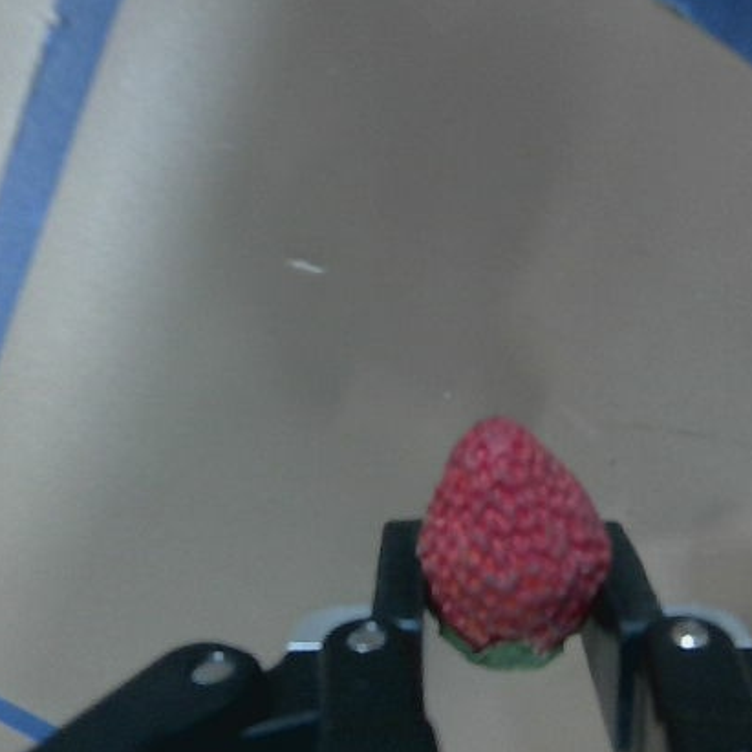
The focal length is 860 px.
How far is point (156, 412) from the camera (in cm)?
17.5
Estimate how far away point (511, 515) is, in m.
0.134
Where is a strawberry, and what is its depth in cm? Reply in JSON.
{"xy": [515, 547], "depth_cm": 13.1}
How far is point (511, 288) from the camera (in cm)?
15.1
